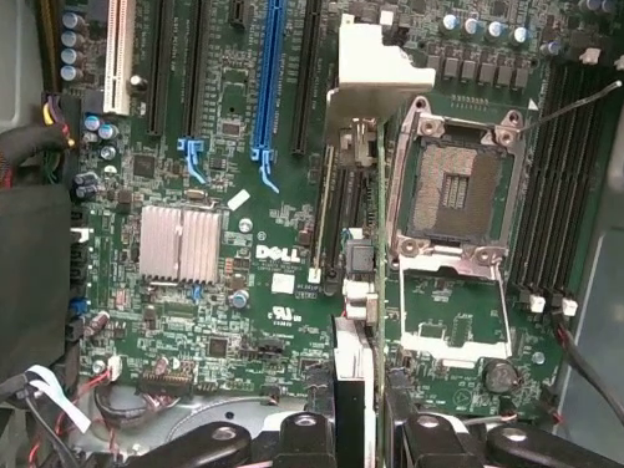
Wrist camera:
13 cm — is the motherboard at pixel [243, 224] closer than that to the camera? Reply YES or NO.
NO
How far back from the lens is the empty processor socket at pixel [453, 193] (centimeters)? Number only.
29.0
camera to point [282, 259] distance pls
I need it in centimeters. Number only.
29.7
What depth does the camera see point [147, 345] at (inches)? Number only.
12.0
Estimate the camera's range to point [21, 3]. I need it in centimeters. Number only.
24.7
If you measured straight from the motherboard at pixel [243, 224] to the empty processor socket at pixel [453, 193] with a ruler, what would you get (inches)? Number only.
5.0
